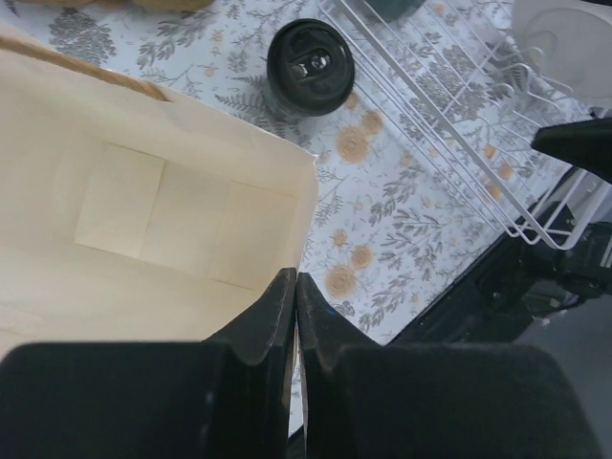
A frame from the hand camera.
[request] What's the along-axis gap between the gripper tips and the black lid?
[reply] The forward distance from the fingertips along the tool axis to the black lid is 0.256m.
[request] quick check: the black lid left or right of the tool tip
[reply] With the gripper as reference, the black lid sits to the right.
